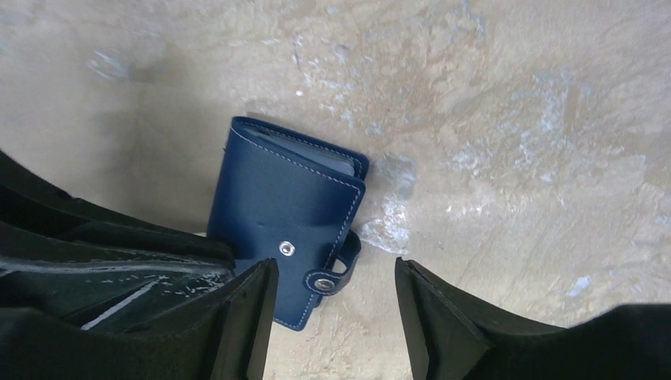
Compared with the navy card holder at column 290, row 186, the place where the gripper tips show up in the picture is lower.
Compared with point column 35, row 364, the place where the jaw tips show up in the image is higher.
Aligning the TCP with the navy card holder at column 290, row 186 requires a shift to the left.
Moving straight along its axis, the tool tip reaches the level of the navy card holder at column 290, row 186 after 36 mm.
